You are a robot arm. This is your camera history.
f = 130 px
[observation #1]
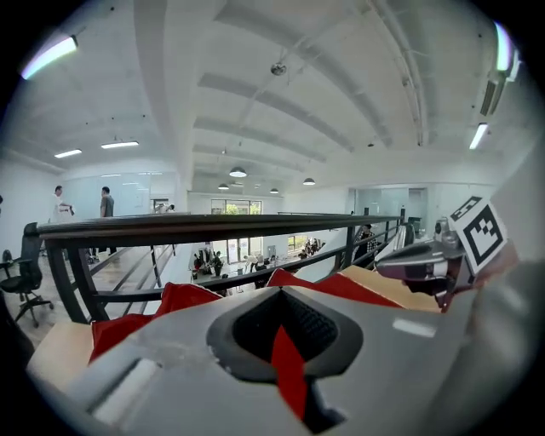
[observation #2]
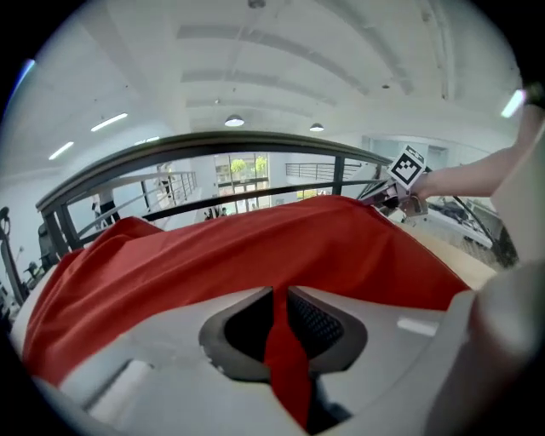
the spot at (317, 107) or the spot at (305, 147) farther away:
The spot at (317, 107).
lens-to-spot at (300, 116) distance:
4.7 m.
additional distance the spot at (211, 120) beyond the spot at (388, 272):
4.1 m.
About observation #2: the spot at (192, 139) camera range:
0.3 m.
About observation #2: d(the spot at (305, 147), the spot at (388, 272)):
0.5 m.
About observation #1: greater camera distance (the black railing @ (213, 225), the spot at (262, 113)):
The spot at (262, 113).
